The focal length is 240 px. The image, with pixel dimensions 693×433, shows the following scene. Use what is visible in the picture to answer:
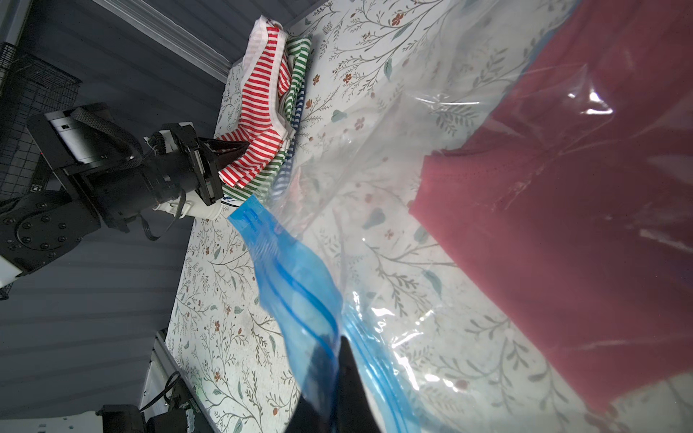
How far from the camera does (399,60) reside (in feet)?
0.983

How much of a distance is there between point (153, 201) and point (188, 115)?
0.467 meters

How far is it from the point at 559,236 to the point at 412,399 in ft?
0.563

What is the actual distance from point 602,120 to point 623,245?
79 mm

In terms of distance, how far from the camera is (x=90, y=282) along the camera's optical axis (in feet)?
1.813

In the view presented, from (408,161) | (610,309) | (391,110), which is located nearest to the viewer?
(610,309)

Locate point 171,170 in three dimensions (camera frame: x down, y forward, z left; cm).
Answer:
(-5.0, 31.2, 21.1)

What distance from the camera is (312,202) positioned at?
0.348 metres

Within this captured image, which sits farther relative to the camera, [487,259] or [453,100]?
[453,100]

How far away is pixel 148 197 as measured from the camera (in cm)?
29.8

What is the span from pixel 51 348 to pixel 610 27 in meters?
0.949

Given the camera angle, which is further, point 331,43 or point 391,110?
point 331,43

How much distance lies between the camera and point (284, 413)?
311mm

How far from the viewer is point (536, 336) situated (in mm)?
169

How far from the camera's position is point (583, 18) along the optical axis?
173 millimetres

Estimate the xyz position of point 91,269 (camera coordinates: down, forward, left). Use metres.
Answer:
(0.121, 0.552, 0.555)

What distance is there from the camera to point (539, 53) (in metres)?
0.196
